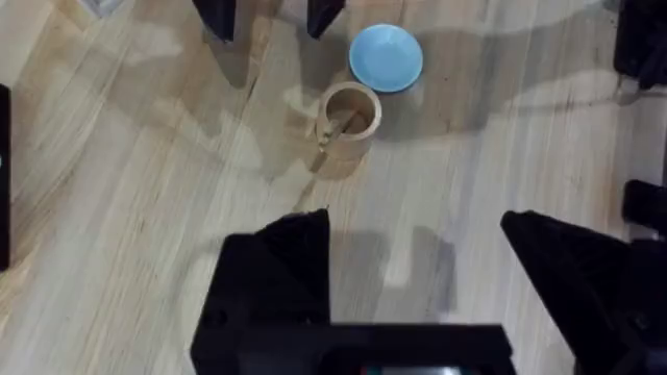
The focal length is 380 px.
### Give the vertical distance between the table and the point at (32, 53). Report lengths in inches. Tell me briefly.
The point at (32, 53) is 0.0 in above the table.

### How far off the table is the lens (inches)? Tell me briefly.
The lens's height over the table is 14.6 in.

